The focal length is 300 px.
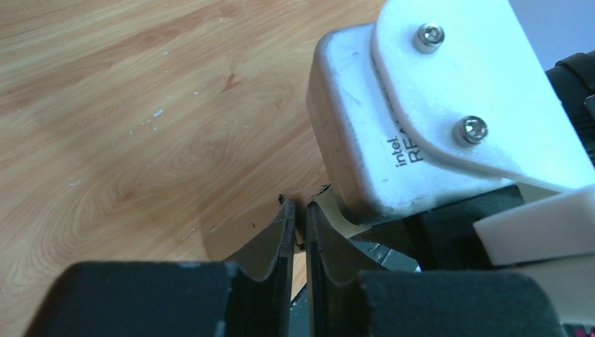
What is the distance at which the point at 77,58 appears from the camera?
0.220 m

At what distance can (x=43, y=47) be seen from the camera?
0.210 meters

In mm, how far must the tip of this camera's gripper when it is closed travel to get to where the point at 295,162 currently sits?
173

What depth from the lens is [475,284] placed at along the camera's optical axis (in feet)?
0.107

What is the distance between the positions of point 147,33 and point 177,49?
0.082 ft

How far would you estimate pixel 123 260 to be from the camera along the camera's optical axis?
0.221 meters

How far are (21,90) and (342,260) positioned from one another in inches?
9.61

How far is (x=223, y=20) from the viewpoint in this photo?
293 mm

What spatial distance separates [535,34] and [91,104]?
0.736 meters

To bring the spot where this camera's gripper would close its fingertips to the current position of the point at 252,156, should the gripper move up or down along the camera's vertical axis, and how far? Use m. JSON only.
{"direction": "up", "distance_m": 0.032}

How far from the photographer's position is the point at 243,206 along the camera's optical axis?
0.921 feet

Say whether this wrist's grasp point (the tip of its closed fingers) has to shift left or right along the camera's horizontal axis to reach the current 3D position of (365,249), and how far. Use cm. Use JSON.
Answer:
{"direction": "right", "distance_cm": 7.5}

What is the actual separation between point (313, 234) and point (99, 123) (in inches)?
8.01

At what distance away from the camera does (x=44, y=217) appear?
0.651 ft

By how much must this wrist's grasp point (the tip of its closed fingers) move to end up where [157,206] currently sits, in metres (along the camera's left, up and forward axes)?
(0.113, -0.010, 0.089)

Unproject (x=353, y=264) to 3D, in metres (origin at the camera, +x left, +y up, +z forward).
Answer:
(-0.013, -0.024, 0.078)

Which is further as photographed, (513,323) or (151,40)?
(151,40)

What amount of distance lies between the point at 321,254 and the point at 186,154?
0.204 meters

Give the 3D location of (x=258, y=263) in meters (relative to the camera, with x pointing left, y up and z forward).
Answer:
(0.011, -0.023, 0.077)

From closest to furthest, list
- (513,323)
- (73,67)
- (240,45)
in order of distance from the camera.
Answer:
(513,323), (73,67), (240,45)

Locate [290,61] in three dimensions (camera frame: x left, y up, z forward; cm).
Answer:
(1.3, 12.2, 33.4)

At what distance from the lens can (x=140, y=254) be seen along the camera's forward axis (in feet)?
0.747

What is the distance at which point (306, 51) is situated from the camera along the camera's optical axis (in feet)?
1.146

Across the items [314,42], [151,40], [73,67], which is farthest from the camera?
[314,42]

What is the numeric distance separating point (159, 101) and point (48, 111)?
7.4 cm

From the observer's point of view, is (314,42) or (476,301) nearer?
(476,301)

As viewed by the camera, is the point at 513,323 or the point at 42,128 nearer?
the point at 513,323
